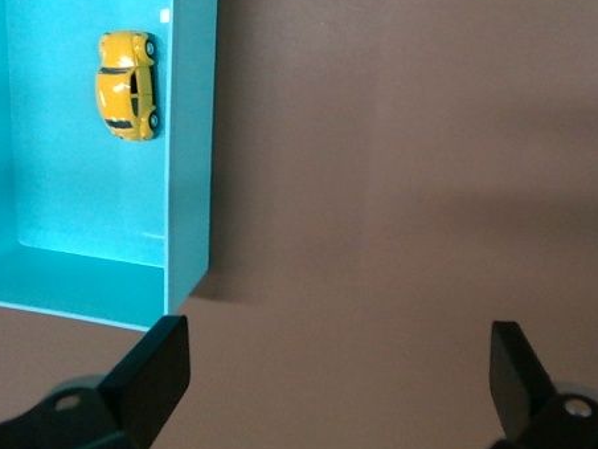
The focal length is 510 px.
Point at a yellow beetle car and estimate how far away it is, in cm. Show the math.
Location: (123, 77)
Opposite edges: (122, 30), (129, 139)
Size in the image = sqrt((129 - 122)**2 + (139 - 30)**2) = 109 px
True size ~ 10.2 cm
Distance = focal length * true size / size in the image = 510 * 10.2 / 109 = 47.7 cm
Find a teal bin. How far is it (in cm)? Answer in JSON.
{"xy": [73, 221], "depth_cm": 54.7}
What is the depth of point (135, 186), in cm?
52.9
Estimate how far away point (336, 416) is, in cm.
54.6
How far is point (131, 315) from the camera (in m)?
0.460
